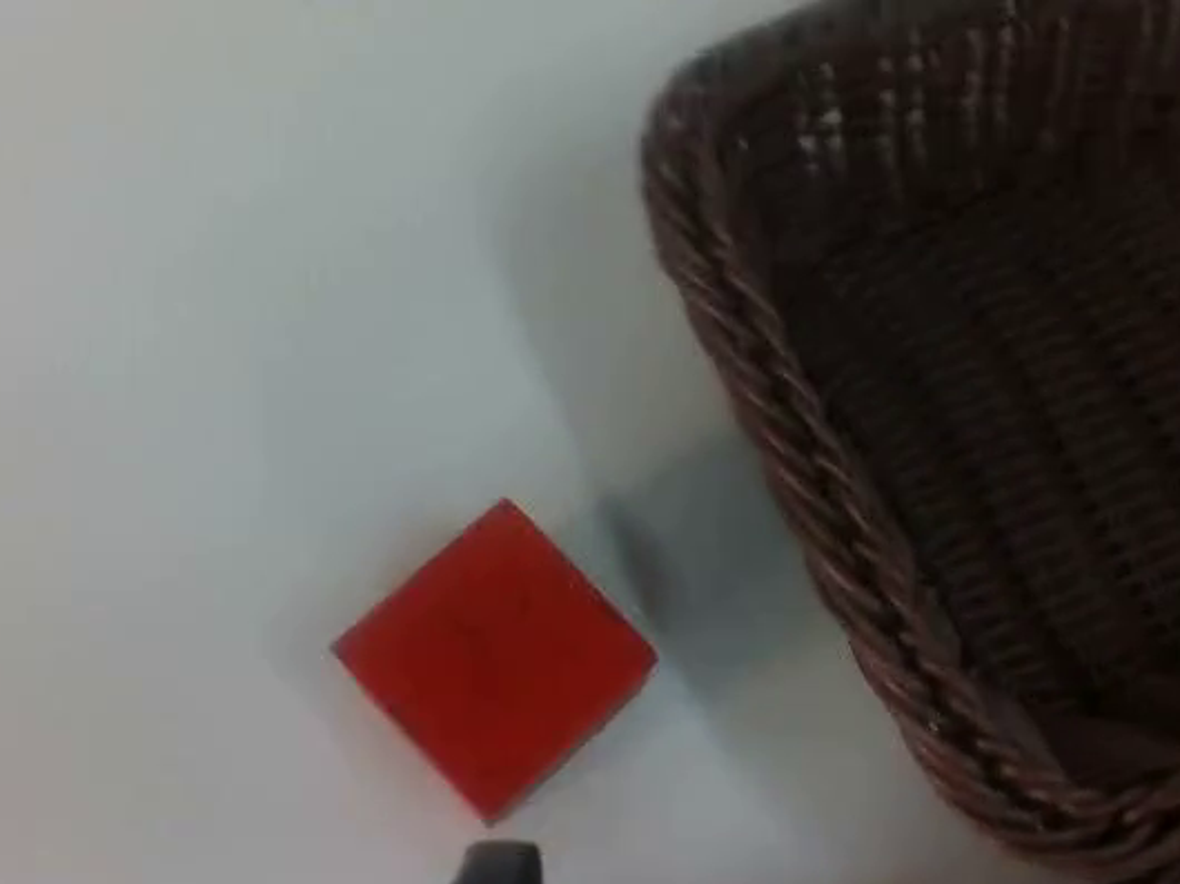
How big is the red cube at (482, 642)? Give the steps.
Physical size ~ 4.9 cm
Edges: (418, 572), (578, 745)
Apparent size = sqrt((578 - 418)**2 + (745 - 572)**2) = 236 px
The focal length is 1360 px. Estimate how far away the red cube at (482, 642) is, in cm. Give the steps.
Depth = focal length * physical size / apparent size = 1360 * 4.9 / 236 = 28.2 cm
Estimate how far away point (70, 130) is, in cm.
36.1
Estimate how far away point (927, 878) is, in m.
0.316
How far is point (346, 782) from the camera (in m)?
0.317
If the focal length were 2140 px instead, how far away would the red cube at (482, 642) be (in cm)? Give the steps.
Depth = focal length * physical size / apparent size = 2140 * 4.9 / 236 = 44.4 cm
